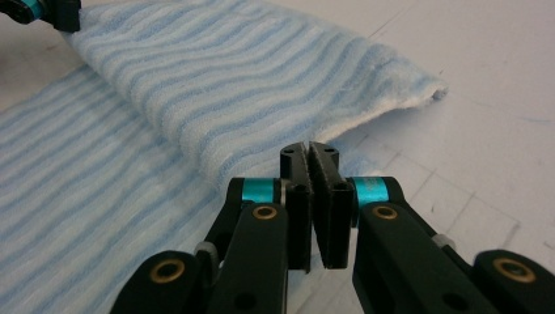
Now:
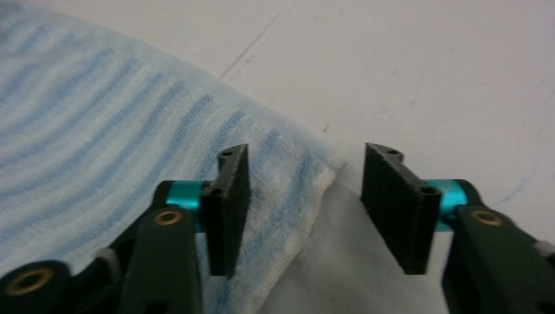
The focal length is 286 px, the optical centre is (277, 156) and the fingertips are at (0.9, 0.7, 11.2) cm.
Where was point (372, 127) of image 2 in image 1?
[473, 75]
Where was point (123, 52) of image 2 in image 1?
[300, 20]
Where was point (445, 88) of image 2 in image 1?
[530, 56]
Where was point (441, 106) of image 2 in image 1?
[526, 66]
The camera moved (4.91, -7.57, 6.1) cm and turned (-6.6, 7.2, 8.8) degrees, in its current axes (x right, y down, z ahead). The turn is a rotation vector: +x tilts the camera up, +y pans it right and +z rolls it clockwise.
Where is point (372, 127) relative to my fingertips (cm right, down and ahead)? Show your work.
Same point in image 1: (473, 75)
Lens distortion: small
Without the rotation = (473, 75) rotated by (6.6, -7.2, -8.8) degrees = (415, 19)
Disparity in y = 19 - 127 = -108 px
Pixels from centre = 19 - 156 = -137 px
Depth = (focal length * move down - pixels from centre * move ahead) / disparity = (286 * (-7.57) - (-137) * 6.1) / (-108) = (-2165.02 - (-835.7)) / (-108) = -1329.32 / (-108) = 12.3 cm
Right of the camera = (x - centre x) * depth / focal length = (372 - 277) * 12.3 / 286 = 4.1 cm
Down from the camera = (y - centre y) * depth / focal length = (127 - 156) * 12.3 / 286 = -1.2 cm
Offset = (right, down, depth) - fingertips = (4.1, -1.2, 12.3) - (0.9, 0.7, 11.2) = (3.2, -1.9, 1.1) cm
Between the fingers? no
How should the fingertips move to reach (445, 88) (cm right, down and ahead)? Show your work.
Same point in image 1: (530, 56)
Lens distortion: small
Without the rotation = (530, 56) rotated by (6.6, -7.2, -8.8) degrees = (464, -5)
Disparity in y = -5 - 88 = -93 px
Pixels from centre = -5 - 156 = -161 px
Depth = (focal length * move down - pixels from centre * move ahead) / disparity = (286 * (-7.57) - (-161) * 6.1) / (-93) = (-2165.02 - (-982.1)) / (-93) = -1182.92 / (-93) = 12.7 cm
Right of the camera = (x - centre x) * depth / focal length = (445 - 277) * 12.7 / 286 = 7.5 cm
Down from the camera = (y - centre y) * depth / focal length = (88 - 156) * 12.7 / 286 = -3.0 cm
Offset = (right, down, depth) - fingertips = (7.5, -3.0, 12.7) - (0.9, 0.7, 11.2) = (6.6, -3.7, 1.5) cm
Between the fingers? no
